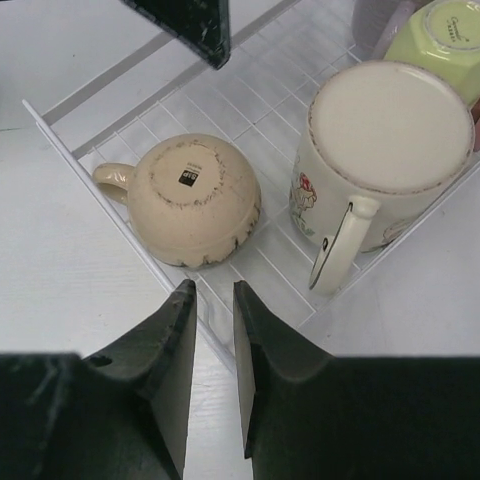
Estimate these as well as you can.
> The cream mug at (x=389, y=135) sits toward which compass direction, west or east, if this photo was taken with the camera level and looking north?
a) west b) east
b) east
> Suppose you tipped the photo onto its side so its top edge faced right. Which of the cream mug or the cup would sit nearer the left edge?
a) the cream mug b) the cup
a) the cream mug
> Is the cream mug lost if only the right half of the frame is kept?
a) no b) yes
a) no
> Which way should the gripper move sideways to bump into the cup, right or left, from the camera's view?
a) left b) right
b) right
> After a quarter turn clockwise of the image, which of the cup or the cream mug lies closer to the right edge?
a) the cream mug b) the cup
b) the cup
